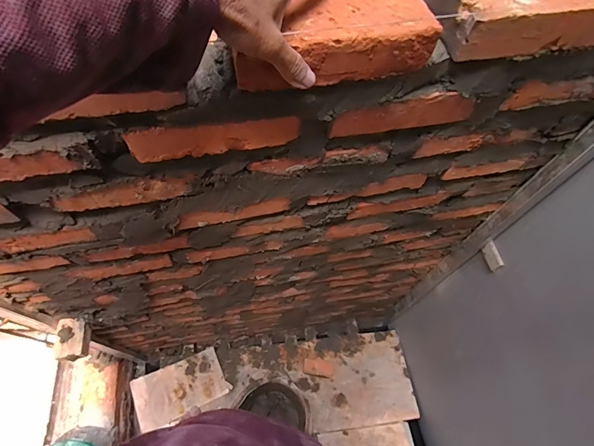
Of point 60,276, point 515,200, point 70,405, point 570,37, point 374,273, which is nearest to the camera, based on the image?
point 570,37

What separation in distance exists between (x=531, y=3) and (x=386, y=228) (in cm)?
43.2

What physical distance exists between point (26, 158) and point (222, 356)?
113.6 centimetres

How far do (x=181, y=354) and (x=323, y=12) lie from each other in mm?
1282

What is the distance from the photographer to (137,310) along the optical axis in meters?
0.83

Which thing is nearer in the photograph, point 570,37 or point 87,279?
point 570,37

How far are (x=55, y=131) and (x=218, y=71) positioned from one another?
6.61 inches

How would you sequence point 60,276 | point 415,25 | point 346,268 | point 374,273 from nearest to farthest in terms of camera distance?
point 415,25
point 60,276
point 346,268
point 374,273

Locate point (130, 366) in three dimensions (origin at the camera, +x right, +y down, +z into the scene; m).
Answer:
(-0.599, 0.513, 1.284)

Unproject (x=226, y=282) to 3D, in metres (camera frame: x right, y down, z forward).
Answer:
(-0.157, 0.133, 0.799)

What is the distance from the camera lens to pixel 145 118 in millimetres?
349

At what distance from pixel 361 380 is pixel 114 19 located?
1367 millimetres

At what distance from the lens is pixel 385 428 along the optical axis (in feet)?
4.17

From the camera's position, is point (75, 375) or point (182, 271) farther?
point (75, 375)

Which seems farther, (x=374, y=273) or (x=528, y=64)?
(x=374, y=273)

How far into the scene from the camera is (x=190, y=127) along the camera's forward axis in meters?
0.37

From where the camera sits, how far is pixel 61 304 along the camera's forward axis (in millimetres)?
717

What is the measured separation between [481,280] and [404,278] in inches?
9.44

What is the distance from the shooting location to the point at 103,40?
20.1cm

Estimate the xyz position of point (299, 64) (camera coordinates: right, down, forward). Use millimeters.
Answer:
(2, -135, 305)

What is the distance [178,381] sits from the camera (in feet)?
4.15

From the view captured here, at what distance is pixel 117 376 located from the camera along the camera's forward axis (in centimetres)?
113.8

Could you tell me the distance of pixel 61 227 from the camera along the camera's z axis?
0.47m
